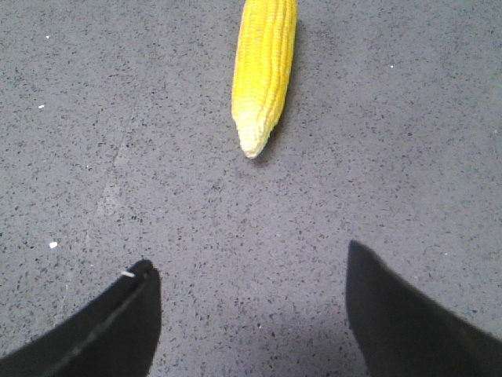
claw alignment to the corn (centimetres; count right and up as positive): (0.8, 5.4)
